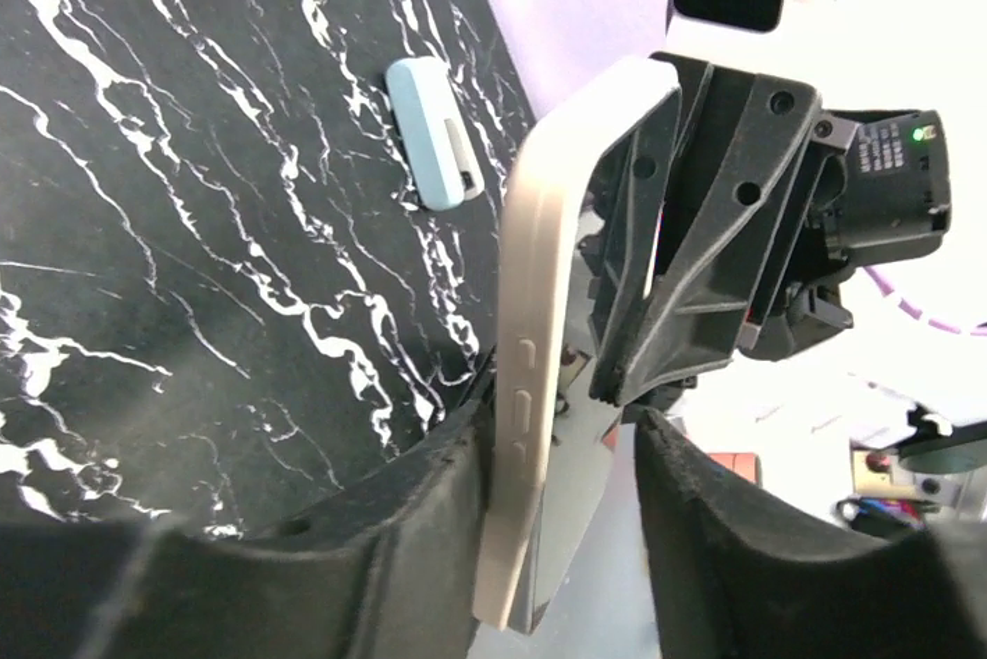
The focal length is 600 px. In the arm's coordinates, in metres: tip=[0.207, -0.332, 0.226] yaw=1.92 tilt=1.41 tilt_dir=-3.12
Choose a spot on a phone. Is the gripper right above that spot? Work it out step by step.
Phone: pixel (599, 145)
Where the gripper would land: (84, 457)
Gap right in the picture: about -0.058 m, ignoring height (the point only appears right of the landing spot because of the viewpoint)
Gap up in the picture: about 0.028 m
Picture right, in the arm's axes = (cos(yaw), sin(yaw)) = (cos(1.92), sin(1.92)) = (-0.342, 0.940)
Picture up, in the arm's axes = (-sin(yaw), cos(yaw)) = (-0.940, -0.342)
Move = gap right * picture right + gap up * picture up = -0.058 * (-0.342, 0.940) + 0.028 * (-0.940, -0.342) = (-0.006, -0.064) m
Goal = tip + move = (0.207, -0.332) + (-0.006, -0.064) = (0.201, -0.396) m
Length of the move = sqrt((-0.006)^2 + (-0.064)^2) = 0.064 m
Lined up (within 0.02 m)? 0.064 >= 0.02, so no
